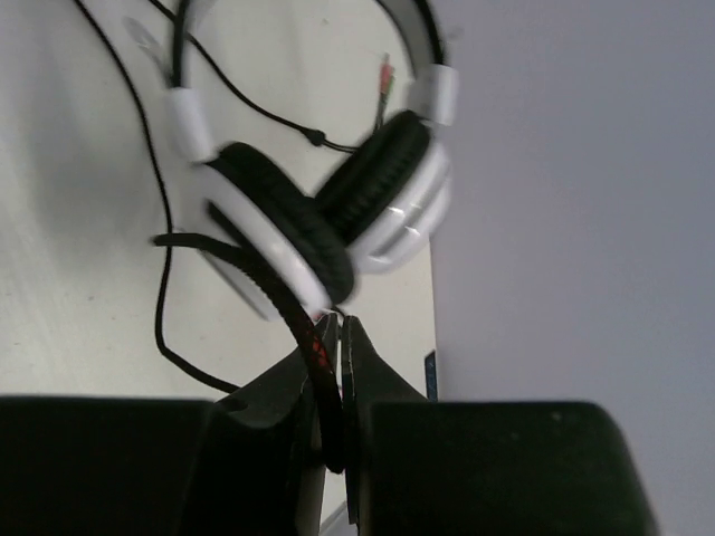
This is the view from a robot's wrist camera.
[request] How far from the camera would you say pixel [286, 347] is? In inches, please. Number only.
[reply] 19
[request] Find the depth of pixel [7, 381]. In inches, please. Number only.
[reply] 12
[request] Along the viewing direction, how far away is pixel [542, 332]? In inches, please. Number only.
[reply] 24
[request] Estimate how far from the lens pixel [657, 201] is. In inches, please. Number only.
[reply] 18
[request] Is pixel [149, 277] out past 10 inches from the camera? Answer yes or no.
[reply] yes
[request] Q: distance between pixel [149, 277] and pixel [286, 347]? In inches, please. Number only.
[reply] 7
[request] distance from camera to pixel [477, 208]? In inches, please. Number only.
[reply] 24
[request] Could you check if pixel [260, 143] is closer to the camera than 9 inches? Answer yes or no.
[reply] no
